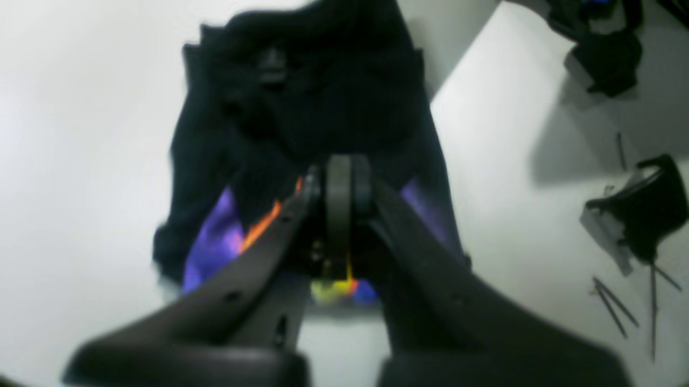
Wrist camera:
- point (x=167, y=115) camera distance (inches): 10.1
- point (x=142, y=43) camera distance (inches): 10.4
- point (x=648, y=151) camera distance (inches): 11.5
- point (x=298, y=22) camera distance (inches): 9.8
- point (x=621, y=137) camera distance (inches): 11.4
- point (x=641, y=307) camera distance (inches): 10.9
